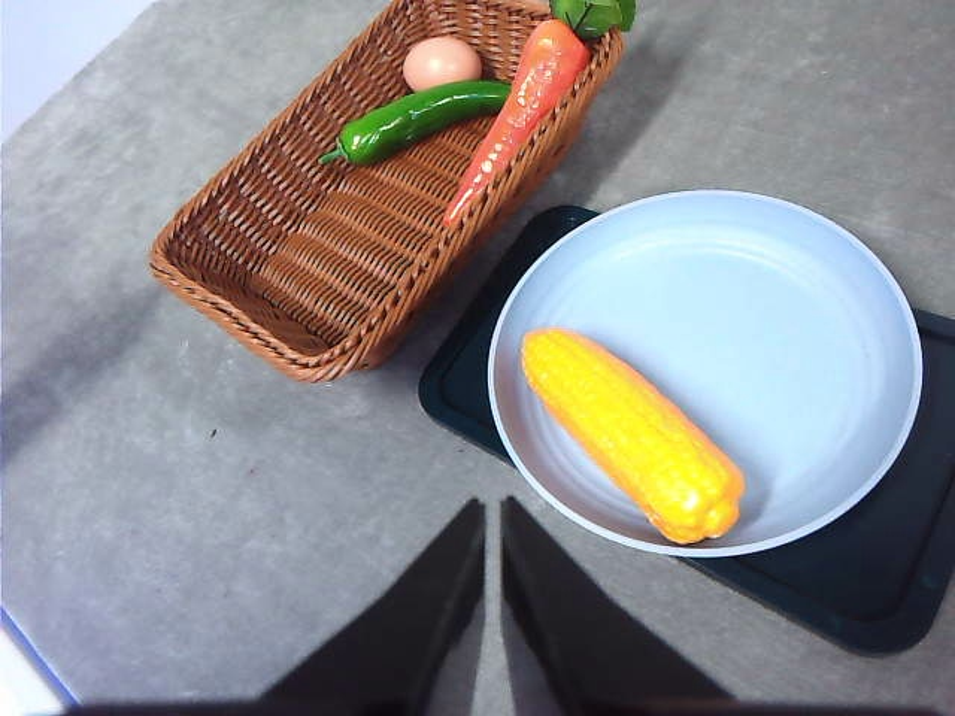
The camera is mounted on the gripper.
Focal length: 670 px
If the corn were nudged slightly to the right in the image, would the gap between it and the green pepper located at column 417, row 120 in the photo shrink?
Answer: No
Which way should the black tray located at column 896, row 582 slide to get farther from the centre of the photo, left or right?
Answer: Right
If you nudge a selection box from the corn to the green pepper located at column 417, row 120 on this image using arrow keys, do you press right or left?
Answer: Left
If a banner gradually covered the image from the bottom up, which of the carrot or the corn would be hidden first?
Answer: The corn
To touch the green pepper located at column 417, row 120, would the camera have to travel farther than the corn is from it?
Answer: Yes
